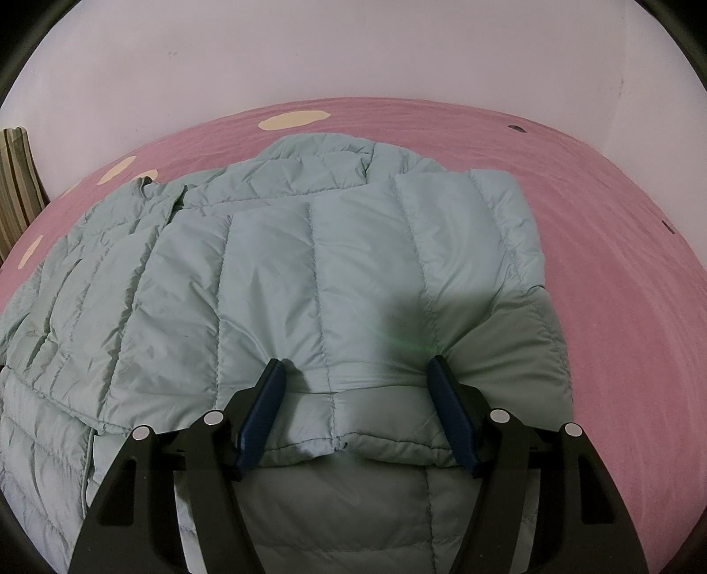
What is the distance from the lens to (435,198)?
140 millimetres

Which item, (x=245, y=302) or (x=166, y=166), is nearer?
(x=245, y=302)

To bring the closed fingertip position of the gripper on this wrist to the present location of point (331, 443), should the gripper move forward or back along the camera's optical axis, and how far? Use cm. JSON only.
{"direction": "back", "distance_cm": 4.9}

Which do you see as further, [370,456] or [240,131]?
[240,131]

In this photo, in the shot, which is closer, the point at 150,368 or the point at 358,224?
the point at 150,368

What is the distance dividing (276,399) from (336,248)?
0.244 ft

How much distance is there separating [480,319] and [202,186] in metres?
0.229

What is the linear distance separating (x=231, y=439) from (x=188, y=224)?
14.7cm

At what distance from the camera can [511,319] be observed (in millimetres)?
101

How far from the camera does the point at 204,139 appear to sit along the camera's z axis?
338 millimetres

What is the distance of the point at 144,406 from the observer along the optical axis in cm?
8.3

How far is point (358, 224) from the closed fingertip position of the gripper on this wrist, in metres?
0.072

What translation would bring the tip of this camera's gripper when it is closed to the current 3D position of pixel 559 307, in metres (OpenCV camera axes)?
(0.122, -0.029, 0.001)

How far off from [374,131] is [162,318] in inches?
11.43

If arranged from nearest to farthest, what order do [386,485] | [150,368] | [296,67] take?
[386,485], [150,368], [296,67]

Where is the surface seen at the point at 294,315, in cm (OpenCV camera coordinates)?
(-2.5, 0.9, 11.1)

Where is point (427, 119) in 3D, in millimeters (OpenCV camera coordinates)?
(102, -250, 320)

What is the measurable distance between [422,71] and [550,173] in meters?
0.362

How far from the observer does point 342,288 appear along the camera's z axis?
0.117 metres

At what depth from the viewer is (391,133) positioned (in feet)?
0.896

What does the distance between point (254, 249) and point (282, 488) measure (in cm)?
11.2

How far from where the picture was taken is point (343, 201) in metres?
0.148

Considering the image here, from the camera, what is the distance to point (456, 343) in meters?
0.104

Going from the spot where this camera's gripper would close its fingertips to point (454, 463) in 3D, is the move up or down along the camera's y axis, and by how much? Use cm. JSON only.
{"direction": "down", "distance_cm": 2.1}

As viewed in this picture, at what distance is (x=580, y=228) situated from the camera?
16.9 cm

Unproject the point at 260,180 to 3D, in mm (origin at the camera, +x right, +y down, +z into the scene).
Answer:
(-72, -86, 185)

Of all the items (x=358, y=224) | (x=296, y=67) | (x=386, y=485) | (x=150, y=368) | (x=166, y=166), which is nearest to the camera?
(x=386, y=485)
